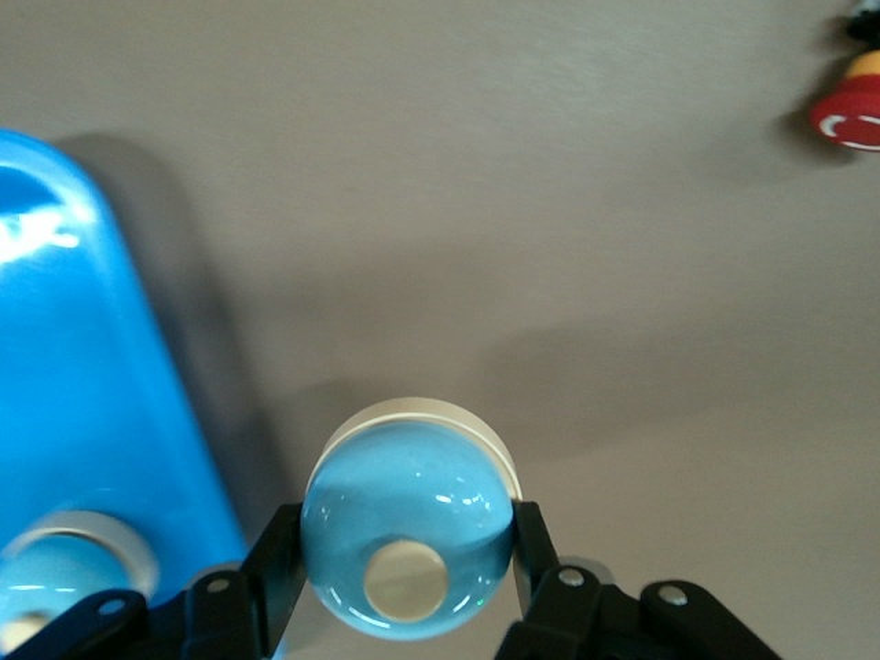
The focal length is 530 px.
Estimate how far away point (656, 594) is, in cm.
10.5
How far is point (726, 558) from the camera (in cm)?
27.3
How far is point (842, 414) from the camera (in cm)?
25.3
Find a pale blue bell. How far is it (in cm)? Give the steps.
Pixel: (409, 530)
Opposite edges: (302, 504), (513, 534)
Span in pixels = √((513 − 302)² + (534 − 504)²) = 213 px
Real span ≈ 5.5 cm
Distance from the camera = focal length × real span / span in pixels = 530 × 5.5 / 213 = 13.7 cm
